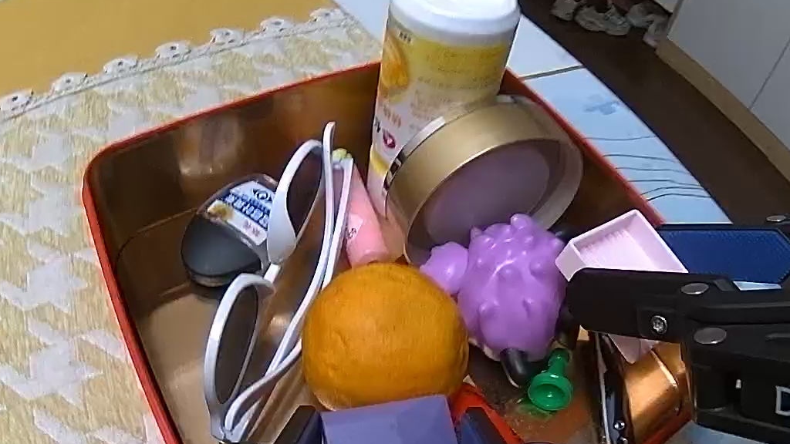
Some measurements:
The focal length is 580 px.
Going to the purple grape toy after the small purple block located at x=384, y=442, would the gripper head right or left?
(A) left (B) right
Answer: B
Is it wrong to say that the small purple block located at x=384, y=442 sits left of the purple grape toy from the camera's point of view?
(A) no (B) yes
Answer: A
